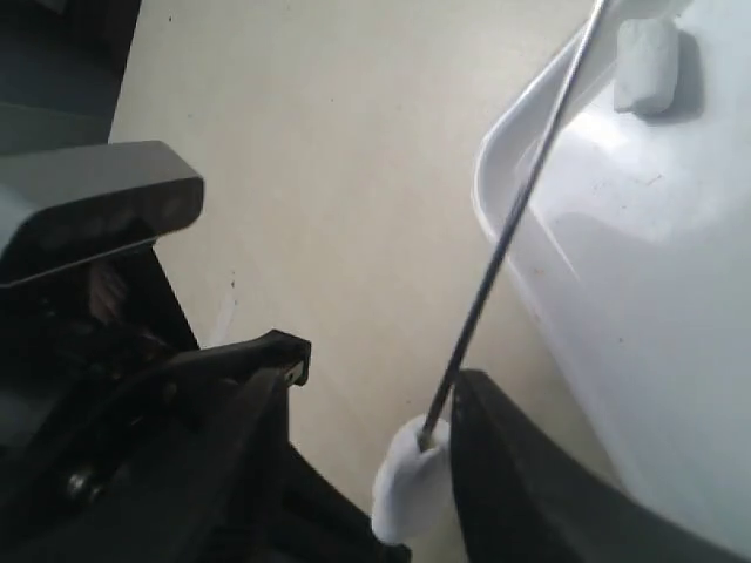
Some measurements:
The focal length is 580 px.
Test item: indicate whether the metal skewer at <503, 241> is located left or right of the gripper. right
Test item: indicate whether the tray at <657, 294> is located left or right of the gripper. right
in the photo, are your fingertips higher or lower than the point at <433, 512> higher
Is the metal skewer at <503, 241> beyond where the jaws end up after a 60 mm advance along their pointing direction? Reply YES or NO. YES
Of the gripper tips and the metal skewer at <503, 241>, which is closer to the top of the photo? the metal skewer at <503, 241>
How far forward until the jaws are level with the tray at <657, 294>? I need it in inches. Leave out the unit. 2.6
